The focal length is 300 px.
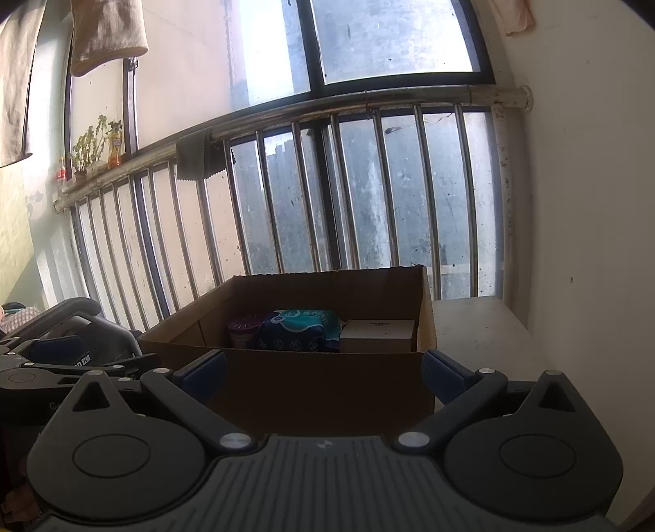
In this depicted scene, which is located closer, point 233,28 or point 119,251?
point 233,28

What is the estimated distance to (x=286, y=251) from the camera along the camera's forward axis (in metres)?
1.038

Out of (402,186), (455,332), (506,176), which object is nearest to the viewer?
(455,332)

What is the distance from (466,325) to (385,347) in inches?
6.39

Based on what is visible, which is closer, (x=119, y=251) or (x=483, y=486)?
(x=483, y=486)

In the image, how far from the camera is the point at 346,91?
2.644 feet

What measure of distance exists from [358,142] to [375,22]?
0.439 meters

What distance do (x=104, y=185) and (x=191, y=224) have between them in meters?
0.500

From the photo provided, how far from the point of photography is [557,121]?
1.383 feet

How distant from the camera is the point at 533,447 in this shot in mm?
45

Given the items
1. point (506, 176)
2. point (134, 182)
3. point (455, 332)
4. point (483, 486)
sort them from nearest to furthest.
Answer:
point (483, 486) → point (455, 332) → point (506, 176) → point (134, 182)

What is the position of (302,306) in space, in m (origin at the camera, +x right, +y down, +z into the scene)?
(-0.042, 0.047, 0.469)

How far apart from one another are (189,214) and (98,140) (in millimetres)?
678

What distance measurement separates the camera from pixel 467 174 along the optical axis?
70.3 centimetres

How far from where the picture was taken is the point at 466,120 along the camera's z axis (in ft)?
2.262

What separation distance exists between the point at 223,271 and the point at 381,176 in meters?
0.710

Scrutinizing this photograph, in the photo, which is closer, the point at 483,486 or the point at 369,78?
the point at 483,486

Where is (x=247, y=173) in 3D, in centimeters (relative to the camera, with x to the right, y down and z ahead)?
(-28.9, -36.1, 98.8)

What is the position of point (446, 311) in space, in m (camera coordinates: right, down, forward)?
(0.213, 0.063, 0.518)

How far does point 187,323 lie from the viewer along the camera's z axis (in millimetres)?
353

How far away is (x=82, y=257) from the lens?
1.219 meters

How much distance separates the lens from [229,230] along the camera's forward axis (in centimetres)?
108.0

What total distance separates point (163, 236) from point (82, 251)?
603 millimetres
